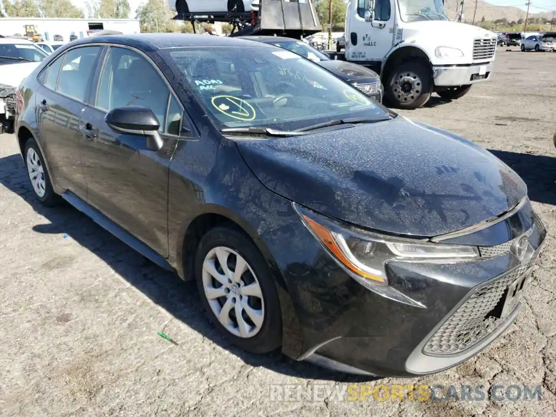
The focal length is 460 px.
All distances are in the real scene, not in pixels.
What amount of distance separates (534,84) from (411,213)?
15.9 meters

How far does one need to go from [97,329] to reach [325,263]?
1590mm

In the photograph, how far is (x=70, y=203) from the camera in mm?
3973

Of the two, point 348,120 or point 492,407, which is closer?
point 492,407

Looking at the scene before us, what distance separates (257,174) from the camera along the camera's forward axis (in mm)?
2221

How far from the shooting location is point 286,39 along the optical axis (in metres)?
10.0

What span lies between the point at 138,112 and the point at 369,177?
1349 mm

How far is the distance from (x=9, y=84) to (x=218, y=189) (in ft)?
25.0

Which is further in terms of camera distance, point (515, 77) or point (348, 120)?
point (515, 77)

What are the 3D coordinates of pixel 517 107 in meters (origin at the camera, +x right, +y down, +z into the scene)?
(5.58, -2.37, 10.71)

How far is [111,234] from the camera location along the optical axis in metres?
3.84

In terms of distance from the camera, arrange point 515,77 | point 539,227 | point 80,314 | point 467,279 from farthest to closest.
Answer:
point 515,77 > point 80,314 > point 539,227 > point 467,279

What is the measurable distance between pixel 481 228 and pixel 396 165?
516 mm

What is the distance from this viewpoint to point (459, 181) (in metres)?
2.24

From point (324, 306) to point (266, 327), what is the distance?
1.35 ft

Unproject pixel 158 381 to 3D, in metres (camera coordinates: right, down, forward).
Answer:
(-0.60, 0.88, 2.33)

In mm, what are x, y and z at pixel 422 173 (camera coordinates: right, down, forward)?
(711, -172, 2256)

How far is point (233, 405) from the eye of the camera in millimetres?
2176

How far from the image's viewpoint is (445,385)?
230cm

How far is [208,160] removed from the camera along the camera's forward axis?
2428mm

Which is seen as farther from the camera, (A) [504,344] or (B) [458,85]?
(B) [458,85]

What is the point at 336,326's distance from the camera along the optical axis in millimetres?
1976

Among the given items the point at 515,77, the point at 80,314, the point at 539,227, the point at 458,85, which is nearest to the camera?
the point at 539,227
